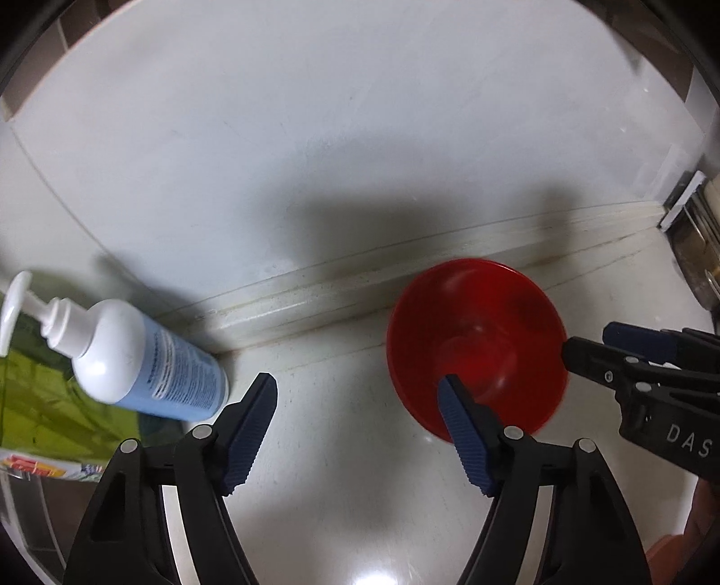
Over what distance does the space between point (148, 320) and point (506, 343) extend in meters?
0.241

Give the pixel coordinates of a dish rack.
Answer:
[693,243]

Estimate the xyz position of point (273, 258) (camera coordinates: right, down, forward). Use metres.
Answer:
(-0.052, -0.030, 0.166)

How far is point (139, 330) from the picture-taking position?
4.59 inches

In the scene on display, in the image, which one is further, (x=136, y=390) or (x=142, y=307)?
(x=142, y=307)

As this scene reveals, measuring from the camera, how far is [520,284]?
16.3 centimetres

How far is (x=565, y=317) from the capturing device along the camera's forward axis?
0.213m

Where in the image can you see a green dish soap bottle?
[45, 396]

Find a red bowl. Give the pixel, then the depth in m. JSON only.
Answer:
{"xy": [477, 342], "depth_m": 0.193}

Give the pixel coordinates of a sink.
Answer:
(27, 518)

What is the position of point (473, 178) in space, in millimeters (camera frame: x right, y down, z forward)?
(72, -79, 148)

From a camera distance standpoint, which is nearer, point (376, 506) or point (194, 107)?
point (194, 107)

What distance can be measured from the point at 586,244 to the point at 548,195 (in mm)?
127

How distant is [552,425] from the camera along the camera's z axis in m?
0.171

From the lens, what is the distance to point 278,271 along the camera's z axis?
0.586 feet

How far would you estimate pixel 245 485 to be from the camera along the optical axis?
0.173 metres

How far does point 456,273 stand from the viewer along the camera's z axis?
17.5cm

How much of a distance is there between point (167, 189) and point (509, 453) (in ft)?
0.555

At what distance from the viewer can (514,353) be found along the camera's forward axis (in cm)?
17.5

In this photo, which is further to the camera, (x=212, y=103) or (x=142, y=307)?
(x=142, y=307)

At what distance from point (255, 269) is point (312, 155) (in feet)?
0.285
